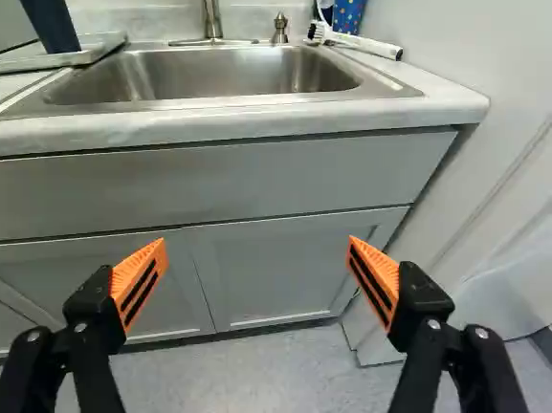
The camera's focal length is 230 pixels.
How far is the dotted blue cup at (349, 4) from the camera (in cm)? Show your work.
True span: about 8.4 cm
Edges: (335, 2), (364, 7)
Span in pixels = sqrt((364 - 335)^2 + (7 - 2)^2) = 29 px
Distance from the camera = focal length * true span / span in pixels = 230 * 8.4 / 29 = 66.6 cm
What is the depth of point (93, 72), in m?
0.486
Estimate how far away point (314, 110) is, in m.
0.313
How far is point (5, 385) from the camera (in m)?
0.080
